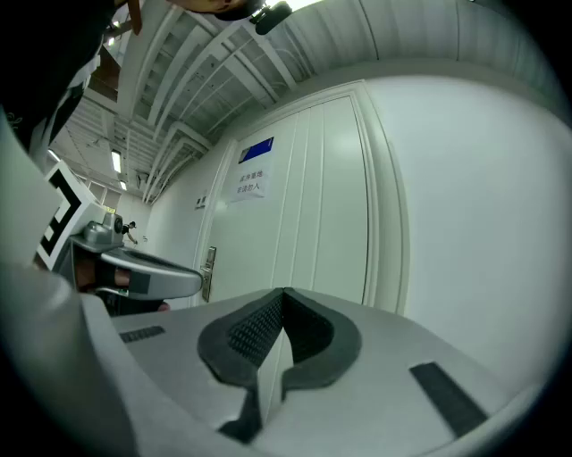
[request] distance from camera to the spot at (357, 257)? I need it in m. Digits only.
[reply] 0.355
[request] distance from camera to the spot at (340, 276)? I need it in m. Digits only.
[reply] 0.364
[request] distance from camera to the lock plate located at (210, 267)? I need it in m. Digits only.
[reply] 0.707
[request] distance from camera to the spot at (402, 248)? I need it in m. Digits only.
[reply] 0.276
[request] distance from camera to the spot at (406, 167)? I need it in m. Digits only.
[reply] 0.306
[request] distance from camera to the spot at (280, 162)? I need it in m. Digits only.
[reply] 0.634
